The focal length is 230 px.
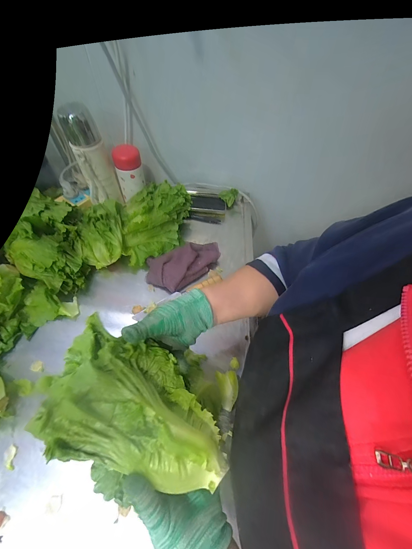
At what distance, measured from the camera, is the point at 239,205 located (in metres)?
0.725

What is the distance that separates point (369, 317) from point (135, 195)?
596mm

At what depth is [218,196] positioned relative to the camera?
706 millimetres

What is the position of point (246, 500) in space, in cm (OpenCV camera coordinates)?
(3.8, 21.4, 21.8)

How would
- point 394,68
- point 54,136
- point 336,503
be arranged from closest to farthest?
point 336,503, point 394,68, point 54,136

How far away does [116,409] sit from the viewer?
21.7cm

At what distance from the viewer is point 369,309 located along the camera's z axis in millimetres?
192

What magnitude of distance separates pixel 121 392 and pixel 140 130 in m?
0.593

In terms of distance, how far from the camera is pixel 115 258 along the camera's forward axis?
536 mm

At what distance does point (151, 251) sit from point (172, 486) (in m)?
0.439

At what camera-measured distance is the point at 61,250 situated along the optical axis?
1.600 feet

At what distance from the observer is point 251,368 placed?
0.276 meters

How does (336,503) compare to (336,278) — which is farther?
(336,278)

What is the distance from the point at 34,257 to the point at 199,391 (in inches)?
16.64

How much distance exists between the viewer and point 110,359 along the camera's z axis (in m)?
0.246

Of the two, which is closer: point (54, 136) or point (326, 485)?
point (326, 485)

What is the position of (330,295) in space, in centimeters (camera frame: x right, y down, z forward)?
(11.8, 2.0, 21.9)

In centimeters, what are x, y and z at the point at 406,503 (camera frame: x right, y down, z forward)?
(11.6, 13.3, 13.4)

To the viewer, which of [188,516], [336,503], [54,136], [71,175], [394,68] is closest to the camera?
[336,503]

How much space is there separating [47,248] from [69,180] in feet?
1.093

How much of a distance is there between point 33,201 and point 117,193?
0.617ft

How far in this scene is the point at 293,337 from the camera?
236mm

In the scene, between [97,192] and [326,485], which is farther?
[97,192]
